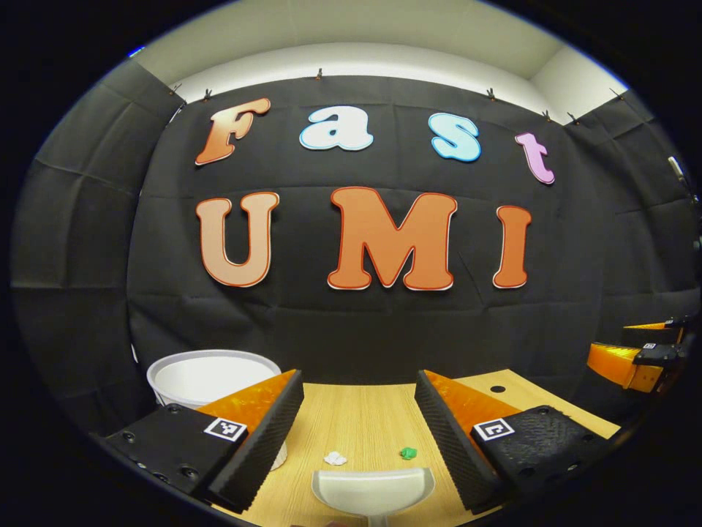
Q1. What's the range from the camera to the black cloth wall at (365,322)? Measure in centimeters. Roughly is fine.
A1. Approximately 65 centimeters.

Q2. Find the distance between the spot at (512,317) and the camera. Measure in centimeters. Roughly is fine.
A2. Close to 64 centimeters.

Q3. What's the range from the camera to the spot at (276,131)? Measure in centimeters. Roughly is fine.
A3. Roughly 66 centimeters from the viewpoint.

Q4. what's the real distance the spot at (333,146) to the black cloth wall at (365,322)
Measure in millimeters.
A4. ~621 millimeters

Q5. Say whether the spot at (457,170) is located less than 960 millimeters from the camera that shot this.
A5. Yes.

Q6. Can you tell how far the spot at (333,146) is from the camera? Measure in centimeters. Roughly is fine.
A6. 65 centimeters.

